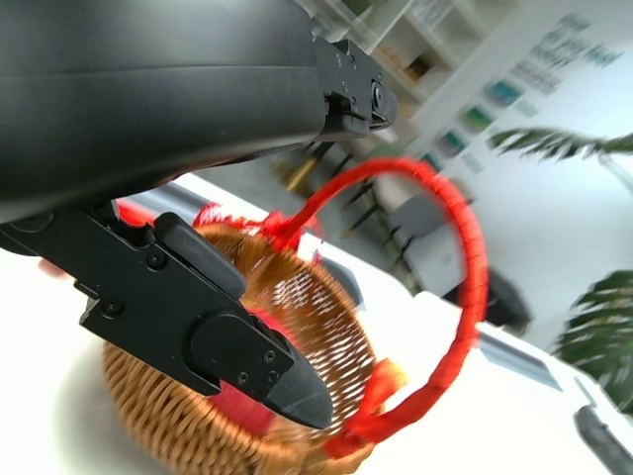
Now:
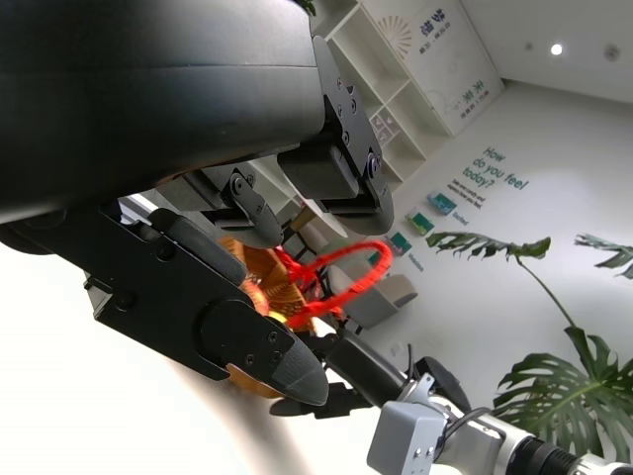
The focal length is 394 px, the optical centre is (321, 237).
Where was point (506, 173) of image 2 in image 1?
[588, 47]
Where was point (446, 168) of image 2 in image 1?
[509, 50]
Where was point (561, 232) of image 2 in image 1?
out of view
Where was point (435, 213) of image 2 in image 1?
[495, 105]
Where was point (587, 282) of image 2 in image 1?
out of view
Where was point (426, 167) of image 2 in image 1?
[485, 50]
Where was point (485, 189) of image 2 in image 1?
[558, 70]
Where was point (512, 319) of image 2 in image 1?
[585, 223]
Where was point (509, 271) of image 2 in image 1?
[584, 169]
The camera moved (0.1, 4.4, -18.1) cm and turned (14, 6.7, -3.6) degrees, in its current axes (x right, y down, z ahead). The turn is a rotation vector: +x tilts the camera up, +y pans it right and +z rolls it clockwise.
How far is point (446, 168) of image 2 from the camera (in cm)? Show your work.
Match in image 1: (509, 50)
Lens distortion: small
Corrected for the turn = (509, 50) rotated by (-14, -6.7, 3.6) degrees = (451, 172)
Shift in x = 451 − 446 = 5 px, too small to triangulate
Estimated depth ≈ 383.0 cm
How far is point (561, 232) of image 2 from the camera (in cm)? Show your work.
Match in image 1: out of view, so can't triangulate
Estimated depth ≈ 272.7 cm
